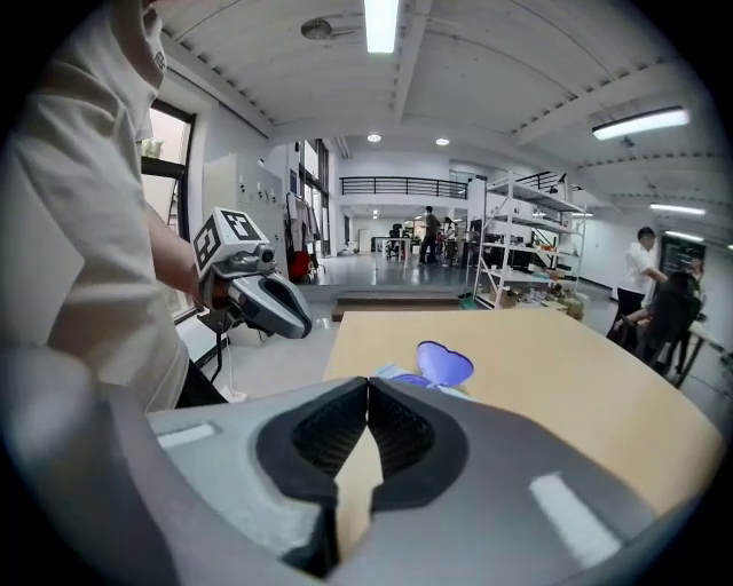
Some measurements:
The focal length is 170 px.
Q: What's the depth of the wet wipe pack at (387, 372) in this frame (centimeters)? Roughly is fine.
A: around 31 centimeters
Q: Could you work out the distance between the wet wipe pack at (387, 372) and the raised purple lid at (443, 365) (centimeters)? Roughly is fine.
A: around 11 centimeters
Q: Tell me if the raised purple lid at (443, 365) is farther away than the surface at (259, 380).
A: no
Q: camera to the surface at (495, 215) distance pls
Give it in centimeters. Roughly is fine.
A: around 207 centimeters
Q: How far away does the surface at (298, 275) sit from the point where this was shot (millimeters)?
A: around 2863 millimeters
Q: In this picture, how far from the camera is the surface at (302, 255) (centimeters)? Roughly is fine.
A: around 287 centimeters
